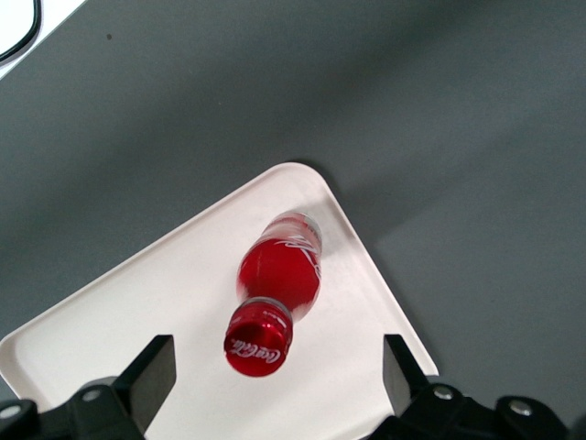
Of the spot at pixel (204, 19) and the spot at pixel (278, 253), the spot at pixel (204, 19) is lower.
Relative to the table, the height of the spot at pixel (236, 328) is 17.3 cm.
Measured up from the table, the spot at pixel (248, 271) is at 12.2 cm.
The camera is 30.8 cm above the table.
